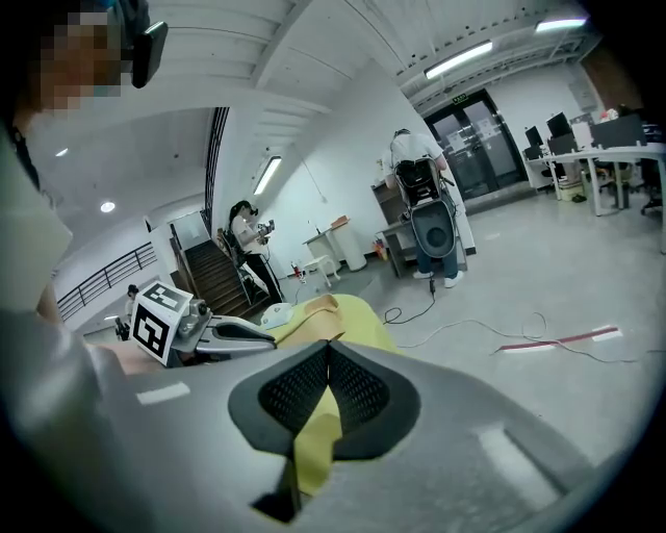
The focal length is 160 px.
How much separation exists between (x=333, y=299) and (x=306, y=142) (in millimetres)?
2963

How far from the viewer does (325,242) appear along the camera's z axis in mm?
2809

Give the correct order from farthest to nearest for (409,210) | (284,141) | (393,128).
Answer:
(284,141) > (393,128) > (409,210)

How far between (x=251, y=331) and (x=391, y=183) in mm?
1537

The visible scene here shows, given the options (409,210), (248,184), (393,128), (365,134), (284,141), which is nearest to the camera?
(409,210)

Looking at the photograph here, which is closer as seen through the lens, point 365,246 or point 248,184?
point 365,246

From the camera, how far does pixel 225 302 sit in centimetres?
274.8

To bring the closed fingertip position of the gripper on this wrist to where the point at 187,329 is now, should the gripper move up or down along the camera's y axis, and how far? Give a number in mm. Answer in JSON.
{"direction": "down", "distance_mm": 30}

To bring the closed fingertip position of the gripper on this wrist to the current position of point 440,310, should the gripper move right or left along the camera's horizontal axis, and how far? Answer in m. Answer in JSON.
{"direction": "right", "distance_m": 0.949}

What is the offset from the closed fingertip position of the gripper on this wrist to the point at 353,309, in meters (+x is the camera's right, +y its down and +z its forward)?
(0.084, 0.091, 0.380)

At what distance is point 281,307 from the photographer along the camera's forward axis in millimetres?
607

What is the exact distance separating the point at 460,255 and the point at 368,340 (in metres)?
1.682

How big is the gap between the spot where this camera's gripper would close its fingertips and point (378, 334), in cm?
29.7

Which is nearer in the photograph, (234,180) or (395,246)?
(395,246)

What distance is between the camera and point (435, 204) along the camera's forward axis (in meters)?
1.078

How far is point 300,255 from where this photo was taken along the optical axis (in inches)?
155.16

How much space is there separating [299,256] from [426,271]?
3040mm

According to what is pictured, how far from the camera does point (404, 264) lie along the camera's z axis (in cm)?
210.8

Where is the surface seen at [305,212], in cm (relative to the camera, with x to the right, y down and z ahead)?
(-49.1, -107.6, 316.8)

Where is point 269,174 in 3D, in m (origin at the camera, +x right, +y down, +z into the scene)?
(-1.110, -1.670, 2.581)

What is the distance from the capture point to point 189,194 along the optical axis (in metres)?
4.577

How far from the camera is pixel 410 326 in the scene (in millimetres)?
1173

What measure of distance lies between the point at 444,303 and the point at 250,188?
4222 millimetres

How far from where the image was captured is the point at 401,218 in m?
1.682

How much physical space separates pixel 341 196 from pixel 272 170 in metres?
1.371

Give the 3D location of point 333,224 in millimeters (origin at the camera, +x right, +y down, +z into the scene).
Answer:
(66, -593, 2275)

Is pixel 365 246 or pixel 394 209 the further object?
pixel 365 246
